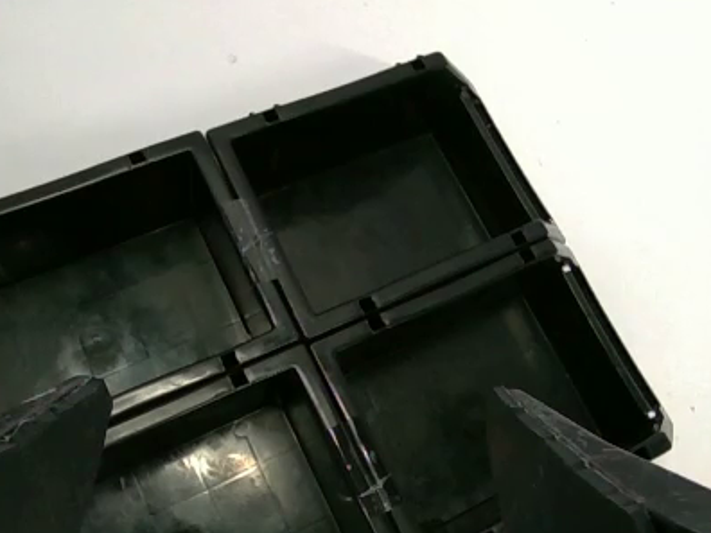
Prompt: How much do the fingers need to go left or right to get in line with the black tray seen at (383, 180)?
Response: I'd say 0.043 m to the right.

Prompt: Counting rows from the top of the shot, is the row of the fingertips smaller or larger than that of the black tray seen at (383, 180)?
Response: The row number is larger for the fingertips.

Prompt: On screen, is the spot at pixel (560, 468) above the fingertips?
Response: No.

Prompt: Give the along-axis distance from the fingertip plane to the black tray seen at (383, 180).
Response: Approximately 0.269 m.

